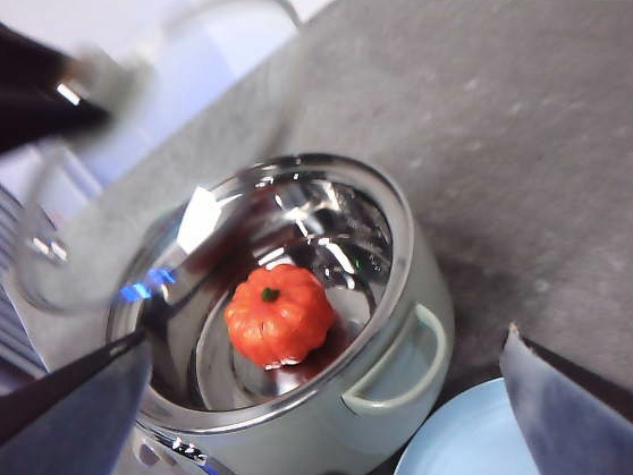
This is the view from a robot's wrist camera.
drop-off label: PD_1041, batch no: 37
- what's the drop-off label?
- PD_1041
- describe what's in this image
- A gripper camera looks down at a pale green pot with a shiny metal interior holding a small orange-red pumpkin, with a blurry clear lid held above it and a light blue plate-like item beside it on a grey surface.
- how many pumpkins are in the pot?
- There is one pumpkin in the pot.
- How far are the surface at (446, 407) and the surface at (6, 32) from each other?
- Roughly 13.2in.
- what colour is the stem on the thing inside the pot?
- The stem is green.
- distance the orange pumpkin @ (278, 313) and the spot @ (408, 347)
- 4.2in
